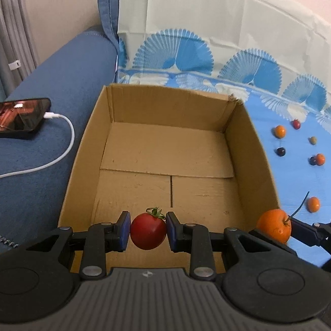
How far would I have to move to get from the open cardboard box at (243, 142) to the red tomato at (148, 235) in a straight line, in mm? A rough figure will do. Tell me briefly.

About 281mm.

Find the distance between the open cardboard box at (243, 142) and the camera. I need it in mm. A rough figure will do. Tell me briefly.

Close to 340mm.

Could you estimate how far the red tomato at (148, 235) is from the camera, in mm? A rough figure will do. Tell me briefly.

It's roughly 132mm from the lens.

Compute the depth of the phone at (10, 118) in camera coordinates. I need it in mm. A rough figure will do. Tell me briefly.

202mm.

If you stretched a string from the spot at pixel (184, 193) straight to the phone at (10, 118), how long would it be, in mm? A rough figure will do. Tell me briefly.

I'd say 313mm.

